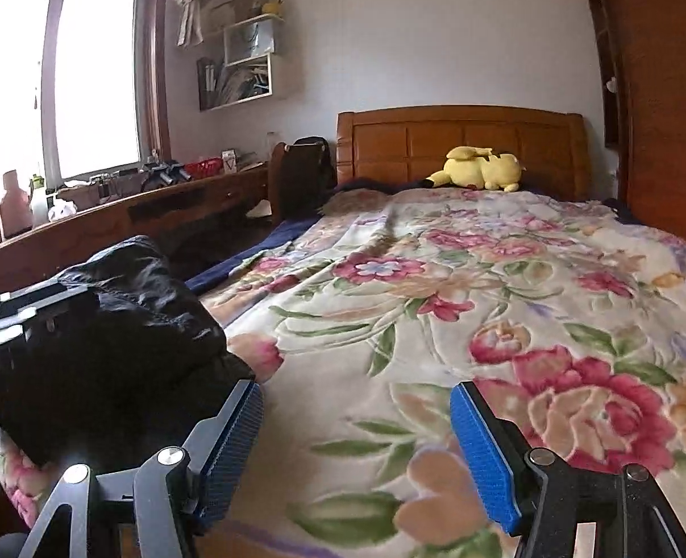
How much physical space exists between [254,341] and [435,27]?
1.949m

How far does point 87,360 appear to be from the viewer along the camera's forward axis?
10.12 inches

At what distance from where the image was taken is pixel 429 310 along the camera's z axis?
0.545m

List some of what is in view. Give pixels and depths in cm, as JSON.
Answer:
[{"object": "floral blanket", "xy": [502, 319], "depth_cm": 48.4}, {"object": "yellow plush toy", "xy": [478, 169], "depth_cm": 147.1}]

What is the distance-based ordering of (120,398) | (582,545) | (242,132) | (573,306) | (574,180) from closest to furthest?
(582,545), (120,398), (573,306), (574,180), (242,132)

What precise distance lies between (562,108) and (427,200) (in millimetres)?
1048

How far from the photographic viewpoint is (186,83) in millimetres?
1715

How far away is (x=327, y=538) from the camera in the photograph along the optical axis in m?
0.204

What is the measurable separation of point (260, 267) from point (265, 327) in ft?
1.156

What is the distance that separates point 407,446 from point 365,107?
6.290 feet

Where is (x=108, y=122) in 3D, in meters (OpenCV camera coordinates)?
(-1.204, -0.812, 1.370)

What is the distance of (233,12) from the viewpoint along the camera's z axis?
65.66 inches

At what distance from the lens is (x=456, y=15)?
1485 mm

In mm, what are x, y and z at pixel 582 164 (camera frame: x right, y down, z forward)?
(1269, -634, 1482)

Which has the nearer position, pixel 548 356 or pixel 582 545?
pixel 582 545

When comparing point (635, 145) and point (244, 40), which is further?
point (244, 40)

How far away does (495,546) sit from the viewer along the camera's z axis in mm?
175

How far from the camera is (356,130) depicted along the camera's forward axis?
1.840 metres
